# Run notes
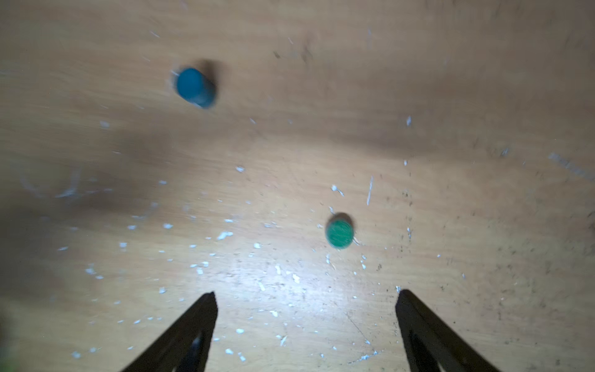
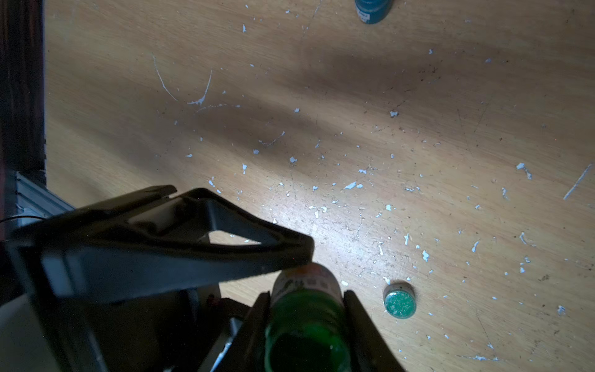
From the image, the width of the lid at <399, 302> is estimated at 3.3 centimeters.
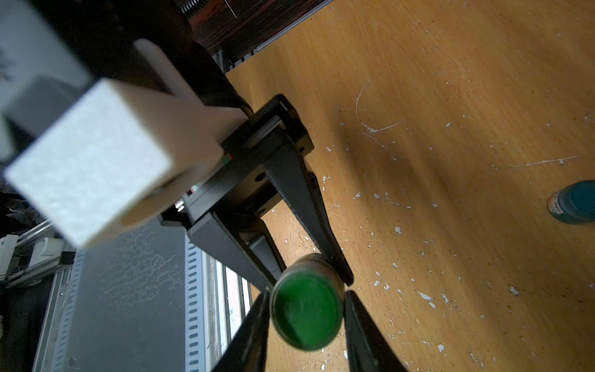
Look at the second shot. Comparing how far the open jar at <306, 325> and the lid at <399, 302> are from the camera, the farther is the lid.
